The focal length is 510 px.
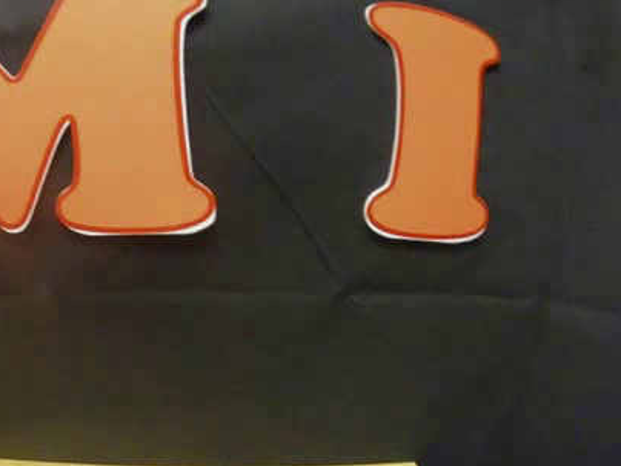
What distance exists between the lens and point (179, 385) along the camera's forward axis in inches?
23.54

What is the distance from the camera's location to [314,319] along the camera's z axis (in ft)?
2.030

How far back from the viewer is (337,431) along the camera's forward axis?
701mm

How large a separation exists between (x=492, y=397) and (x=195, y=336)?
0.514 meters

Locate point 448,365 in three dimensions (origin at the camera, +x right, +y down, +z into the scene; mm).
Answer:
(216, 197, 708)

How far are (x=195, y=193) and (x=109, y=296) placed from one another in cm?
16.9

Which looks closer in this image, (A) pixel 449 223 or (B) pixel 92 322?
(B) pixel 92 322

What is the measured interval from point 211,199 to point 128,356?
24.5cm

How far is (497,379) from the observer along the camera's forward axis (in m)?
0.748

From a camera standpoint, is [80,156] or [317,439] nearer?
[80,156]

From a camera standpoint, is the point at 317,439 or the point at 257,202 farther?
the point at 317,439

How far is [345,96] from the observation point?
1.801 feet

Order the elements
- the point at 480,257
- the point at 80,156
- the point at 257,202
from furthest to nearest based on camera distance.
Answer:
the point at 480,257 > the point at 257,202 > the point at 80,156

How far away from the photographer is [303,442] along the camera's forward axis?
0.690 metres

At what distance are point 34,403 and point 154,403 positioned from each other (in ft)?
0.550

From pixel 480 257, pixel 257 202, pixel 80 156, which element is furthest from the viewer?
pixel 480 257

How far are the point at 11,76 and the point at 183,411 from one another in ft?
1.710

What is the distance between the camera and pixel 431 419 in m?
0.742

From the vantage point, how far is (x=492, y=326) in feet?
2.316

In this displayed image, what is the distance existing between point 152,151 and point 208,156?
57 mm

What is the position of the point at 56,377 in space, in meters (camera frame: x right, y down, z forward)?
(-0.320, 0.205, 0.545)

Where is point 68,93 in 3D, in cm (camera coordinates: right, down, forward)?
(-22.1, -17.4, 45.1)

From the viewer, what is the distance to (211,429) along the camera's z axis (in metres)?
0.639
